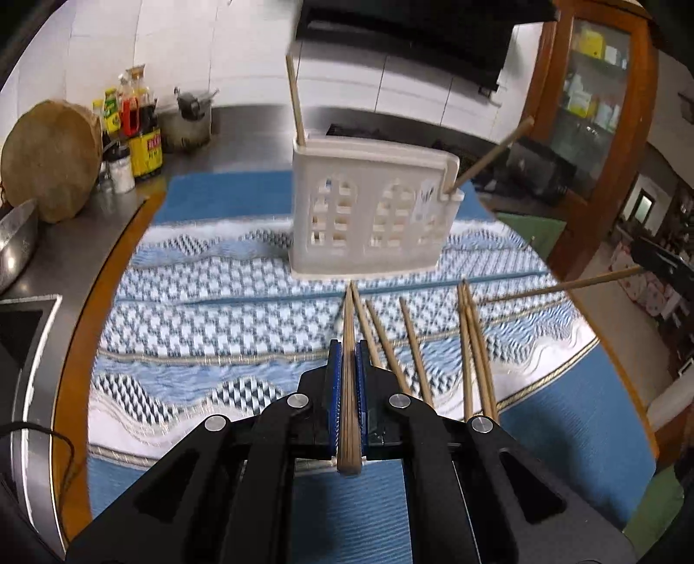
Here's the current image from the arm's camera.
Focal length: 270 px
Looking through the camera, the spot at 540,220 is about 83.9 centimetres away.
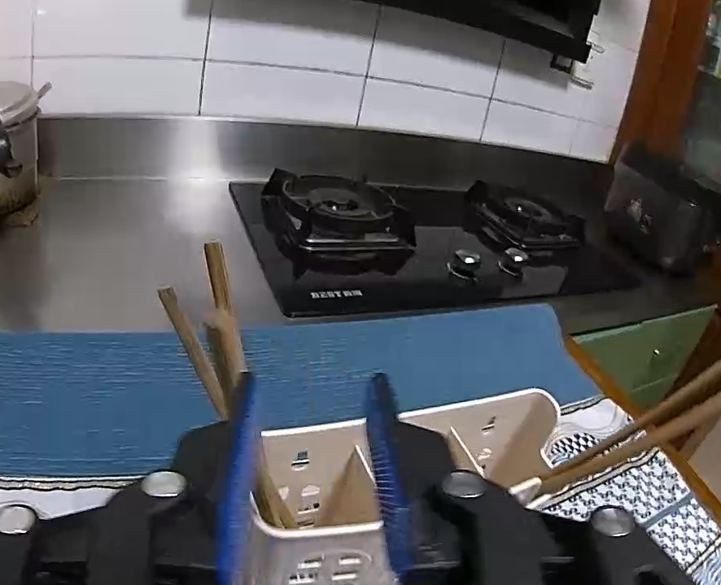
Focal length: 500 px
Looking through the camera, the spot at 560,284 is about 83.7 centimetres away.
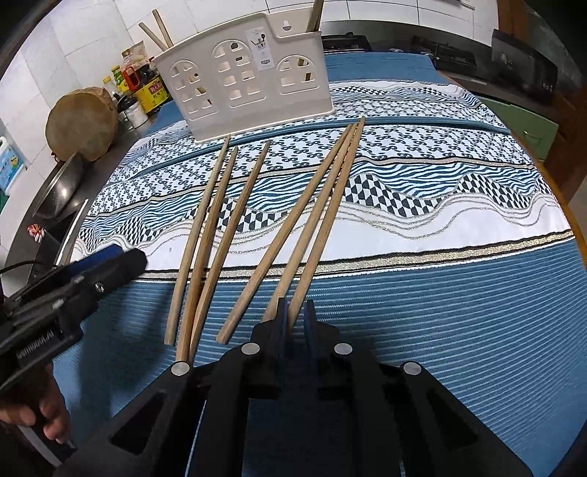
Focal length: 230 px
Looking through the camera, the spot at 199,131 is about 25.2 centimetres away.
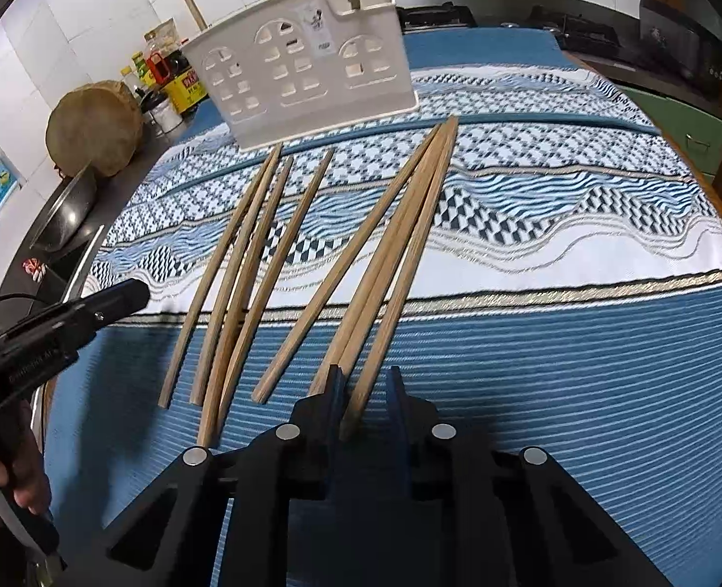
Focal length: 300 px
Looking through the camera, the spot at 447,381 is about 12.4 centimetres away.
